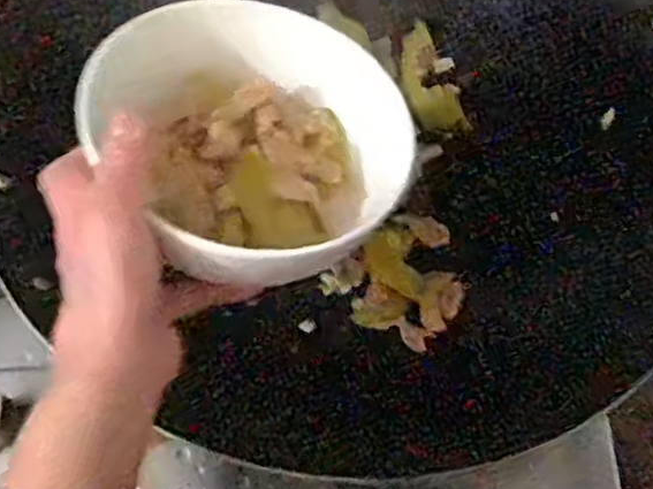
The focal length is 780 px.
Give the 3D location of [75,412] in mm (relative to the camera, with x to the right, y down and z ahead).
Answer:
(-93, 63, 303)

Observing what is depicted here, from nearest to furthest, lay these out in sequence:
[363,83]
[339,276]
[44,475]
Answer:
[44,475]
[363,83]
[339,276]

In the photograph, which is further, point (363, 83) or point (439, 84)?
point (439, 84)

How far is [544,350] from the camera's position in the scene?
1.917ft

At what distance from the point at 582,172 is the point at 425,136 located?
124 millimetres

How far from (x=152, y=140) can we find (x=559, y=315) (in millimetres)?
338

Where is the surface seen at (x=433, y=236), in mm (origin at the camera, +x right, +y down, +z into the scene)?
(78, -6, 553)

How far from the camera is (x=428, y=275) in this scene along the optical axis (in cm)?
51.9

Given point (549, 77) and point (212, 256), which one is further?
point (549, 77)

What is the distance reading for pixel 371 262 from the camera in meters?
0.525

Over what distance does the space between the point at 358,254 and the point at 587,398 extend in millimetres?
209

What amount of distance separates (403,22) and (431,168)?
11.9 centimetres

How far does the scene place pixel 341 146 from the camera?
16.95 inches

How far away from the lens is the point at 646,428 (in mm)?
566

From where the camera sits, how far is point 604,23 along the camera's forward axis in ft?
1.824

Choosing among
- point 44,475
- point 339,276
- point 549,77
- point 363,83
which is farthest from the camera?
point 549,77

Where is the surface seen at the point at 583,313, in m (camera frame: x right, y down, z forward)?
(0.196, 0.052, 0.578)

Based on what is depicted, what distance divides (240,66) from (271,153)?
49 millimetres

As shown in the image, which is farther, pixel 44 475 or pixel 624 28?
pixel 624 28

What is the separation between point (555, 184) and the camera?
59.3cm

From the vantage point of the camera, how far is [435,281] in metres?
0.516

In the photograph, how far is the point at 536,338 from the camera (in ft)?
1.929

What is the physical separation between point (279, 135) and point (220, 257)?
106 millimetres
